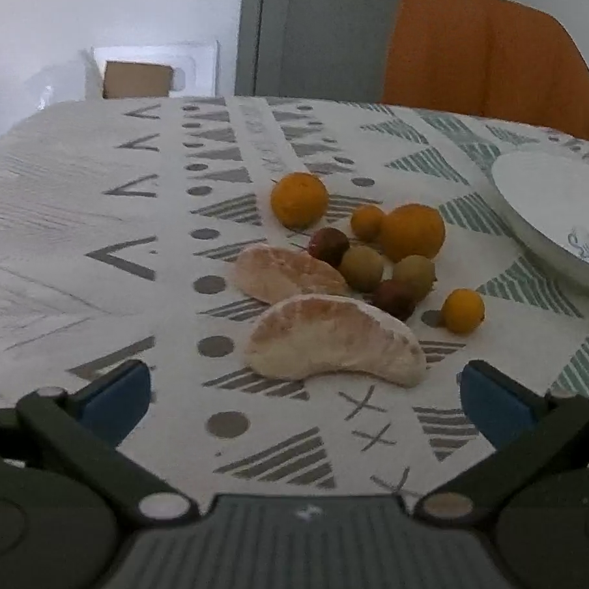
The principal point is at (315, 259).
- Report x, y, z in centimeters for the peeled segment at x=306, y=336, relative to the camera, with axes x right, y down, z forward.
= (-0.1, 4.0, 22.3)
